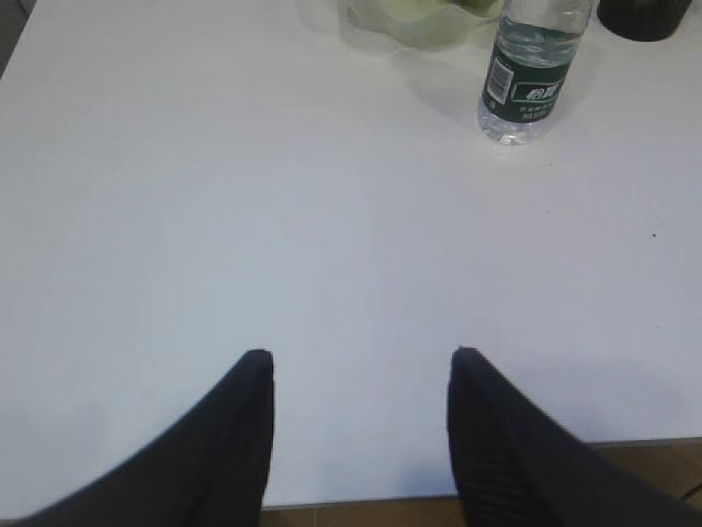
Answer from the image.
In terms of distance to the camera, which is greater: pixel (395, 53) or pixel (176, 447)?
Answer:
pixel (395, 53)
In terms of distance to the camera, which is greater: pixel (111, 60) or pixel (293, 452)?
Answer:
pixel (111, 60)
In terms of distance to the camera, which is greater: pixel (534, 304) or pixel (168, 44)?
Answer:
pixel (168, 44)
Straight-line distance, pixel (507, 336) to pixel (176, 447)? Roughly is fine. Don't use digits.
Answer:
twelve inches
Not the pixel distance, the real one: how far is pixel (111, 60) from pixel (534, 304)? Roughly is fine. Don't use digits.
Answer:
eighteen inches
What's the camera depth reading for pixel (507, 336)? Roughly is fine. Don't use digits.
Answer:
fourteen inches
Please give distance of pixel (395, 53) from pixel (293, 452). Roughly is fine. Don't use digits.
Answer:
fifteen inches
